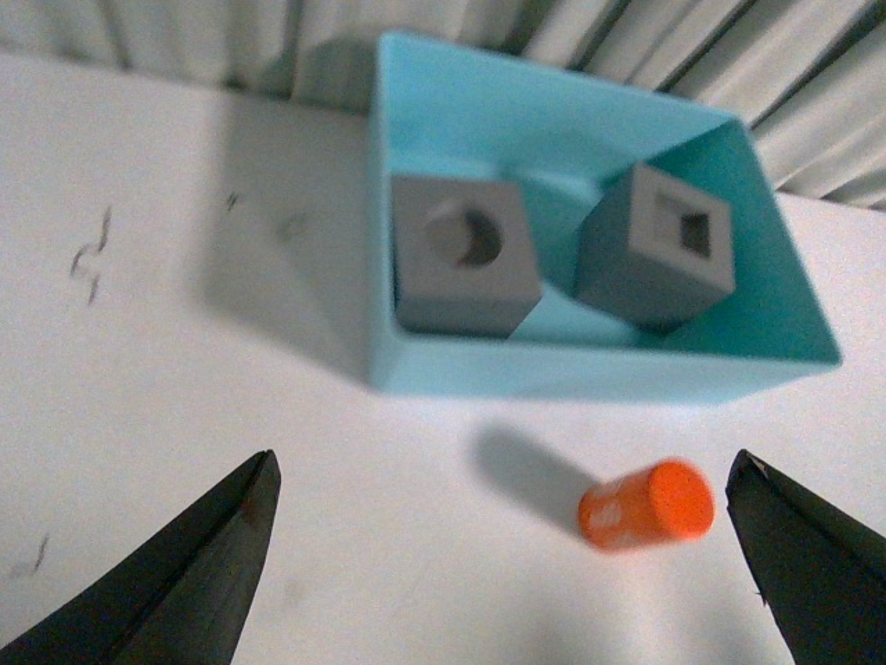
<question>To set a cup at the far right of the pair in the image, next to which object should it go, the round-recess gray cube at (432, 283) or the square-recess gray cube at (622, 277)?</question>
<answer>the square-recess gray cube</answer>
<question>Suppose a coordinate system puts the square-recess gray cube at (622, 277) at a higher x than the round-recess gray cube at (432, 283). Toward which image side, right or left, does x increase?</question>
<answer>right</answer>
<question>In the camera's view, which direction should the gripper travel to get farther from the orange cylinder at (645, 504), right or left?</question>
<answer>left</answer>
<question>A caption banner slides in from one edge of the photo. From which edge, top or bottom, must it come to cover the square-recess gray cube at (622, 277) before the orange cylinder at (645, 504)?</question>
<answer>top</answer>
